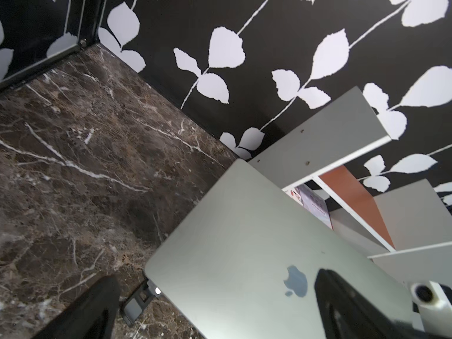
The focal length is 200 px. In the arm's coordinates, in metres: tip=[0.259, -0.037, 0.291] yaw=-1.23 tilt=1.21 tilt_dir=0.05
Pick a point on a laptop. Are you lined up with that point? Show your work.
Laptop: pixel (237, 264)
Going straight down, the gripper lands at: (88, 312)
Error right in the picture ≈ 0.104 m
Error up in the picture ≈ 0.039 m
Picture right, in the arm's axes = (cos(yaw), sin(yaw)) = (cos(-1.23), sin(-1.23)) = (0.334, -0.942)
Picture up, in the arm's axes = (-sin(yaw), cos(yaw)) = (0.942, 0.334)
Move = error right × picture right + error up × picture up = 0.104 × (0.334, -0.942) + 0.039 × (0.942, 0.334) = (0.071, -0.085) m
Target = tip + move = (0.259, -0.037) + (0.071, -0.085) = (0.330, -0.122) m
Distance to move = √(0.071² + (-0.085)²) = 0.111 m
Lined up (within 0.02 m)? 0.111 ≥ 0.02, so no
